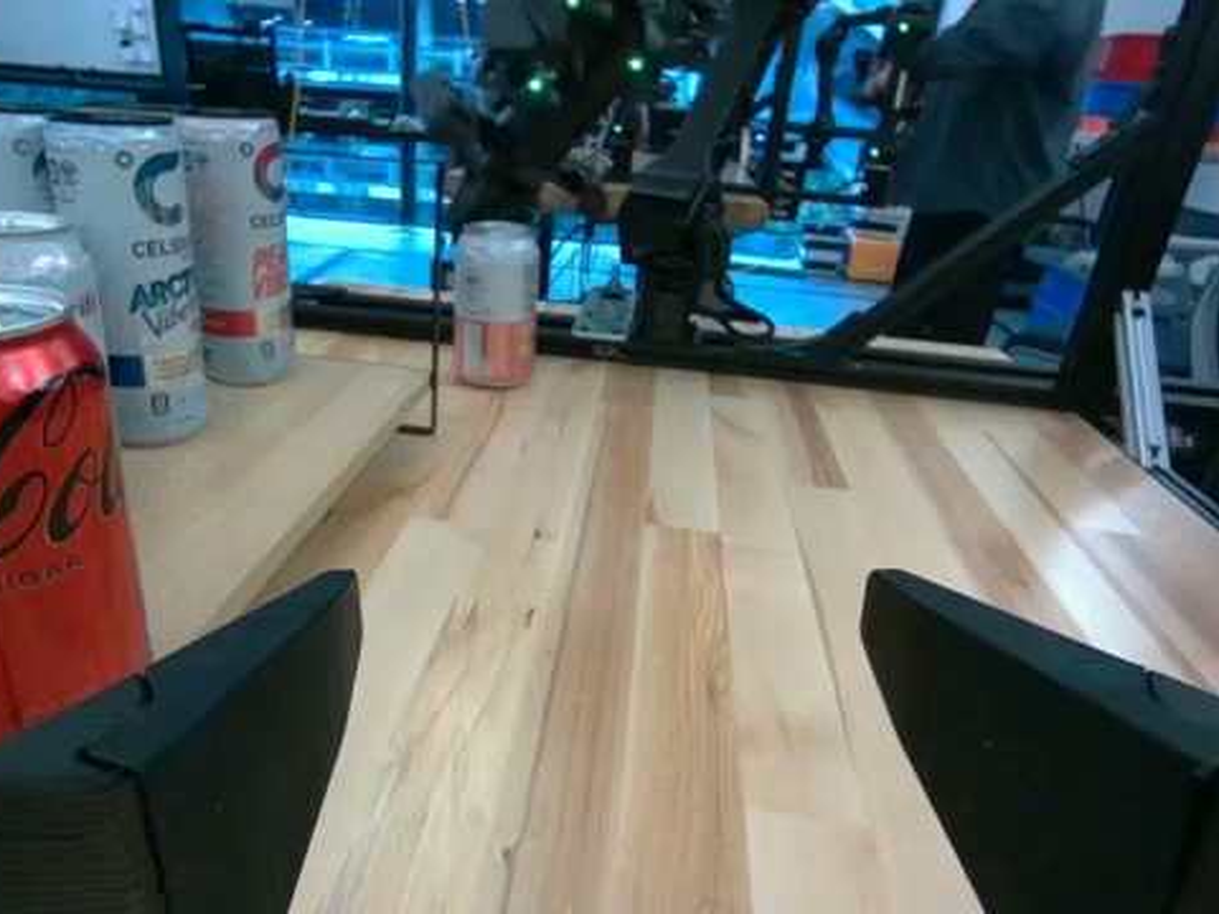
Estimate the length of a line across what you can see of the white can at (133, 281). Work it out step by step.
Real span ≈ 15.7 cm
Opposite edges: (108, 114), (158, 443)
Span in the image = √((158 - 108)² + (443 - 114)²) = 333 px
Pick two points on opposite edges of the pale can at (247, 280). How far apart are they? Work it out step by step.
Real span ≈ 15.6 cm
Opposite edges: (228, 112), (259, 382)
Span in the image = √((259 - 228)² + (382 - 112)²) = 272 px
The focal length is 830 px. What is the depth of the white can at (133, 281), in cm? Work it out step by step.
Depth = focal length × real span / span in the image = 830 × 15.7 / 333 = 39.1 cm
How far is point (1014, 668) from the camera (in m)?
0.078
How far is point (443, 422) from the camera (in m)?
0.601
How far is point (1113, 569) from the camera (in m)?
0.479
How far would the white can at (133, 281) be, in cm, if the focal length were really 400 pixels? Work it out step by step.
Depth = focal length × real span / span in the image = 400 × 15.7 / 333 = 18.9 cm
